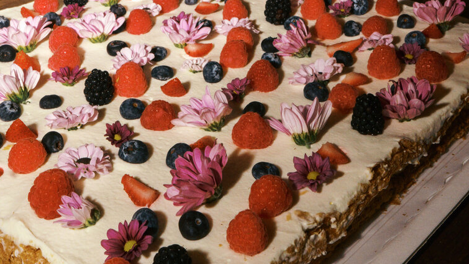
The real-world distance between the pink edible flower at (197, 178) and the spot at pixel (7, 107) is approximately 12.7 centimeters.
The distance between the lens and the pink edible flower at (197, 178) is 41.2 centimeters.
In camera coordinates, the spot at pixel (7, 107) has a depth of 46.7 centimeters.
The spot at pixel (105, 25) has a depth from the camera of 54.7 centimeters.
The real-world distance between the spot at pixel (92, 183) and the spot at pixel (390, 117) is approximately 17.1 centimeters.
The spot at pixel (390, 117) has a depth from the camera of 46.9 centimeters.
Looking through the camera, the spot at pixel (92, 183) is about 42.5 centimeters away.
